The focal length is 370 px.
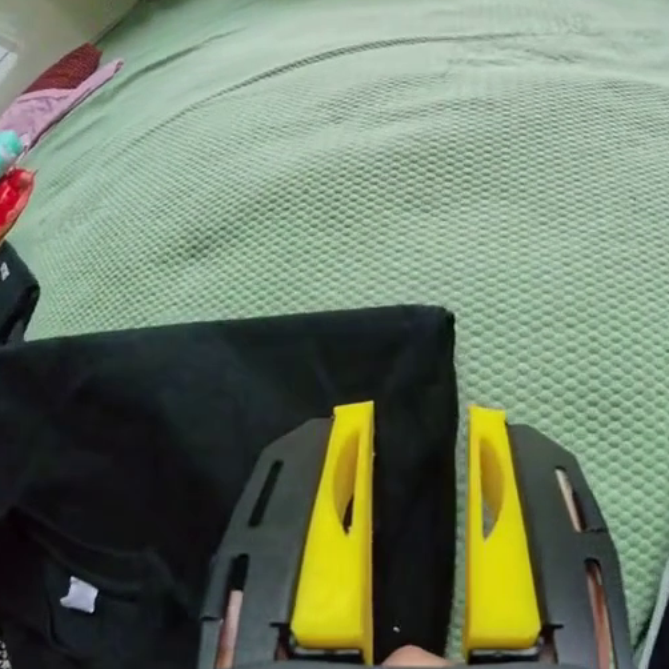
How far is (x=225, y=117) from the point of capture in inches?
14.85

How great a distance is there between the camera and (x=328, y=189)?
10.96 inches

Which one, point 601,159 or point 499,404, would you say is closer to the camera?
point 499,404

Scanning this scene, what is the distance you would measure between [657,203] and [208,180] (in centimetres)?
36.3

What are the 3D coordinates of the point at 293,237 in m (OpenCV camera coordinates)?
(-0.030, -0.069, 0.269)

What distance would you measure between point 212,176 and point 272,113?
0.09m

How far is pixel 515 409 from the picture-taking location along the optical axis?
0.561 ft

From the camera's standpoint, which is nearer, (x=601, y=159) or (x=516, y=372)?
(x=516, y=372)

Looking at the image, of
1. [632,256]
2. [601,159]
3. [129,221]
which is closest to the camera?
[632,256]

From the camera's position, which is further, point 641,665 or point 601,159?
point 601,159

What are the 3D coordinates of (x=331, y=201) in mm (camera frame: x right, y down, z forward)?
(-5, -97, 273)

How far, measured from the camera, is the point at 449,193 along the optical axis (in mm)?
248

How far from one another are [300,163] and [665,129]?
319 mm

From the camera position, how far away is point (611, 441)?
0.15 meters

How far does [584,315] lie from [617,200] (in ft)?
0.34

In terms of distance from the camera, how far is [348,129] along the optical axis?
305 mm

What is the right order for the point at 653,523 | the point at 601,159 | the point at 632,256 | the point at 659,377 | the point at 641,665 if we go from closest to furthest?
the point at 641,665 → the point at 653,523 → the point at 659,377 → the point at 632,256 → the point at 601,159

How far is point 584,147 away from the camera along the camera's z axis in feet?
0.77

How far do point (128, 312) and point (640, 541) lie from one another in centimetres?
38.3

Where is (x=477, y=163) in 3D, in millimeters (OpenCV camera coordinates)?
(97, -131, 252)

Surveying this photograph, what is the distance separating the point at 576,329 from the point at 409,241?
0.12 m

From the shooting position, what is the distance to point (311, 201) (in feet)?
0.91

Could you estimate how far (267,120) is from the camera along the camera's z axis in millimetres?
350
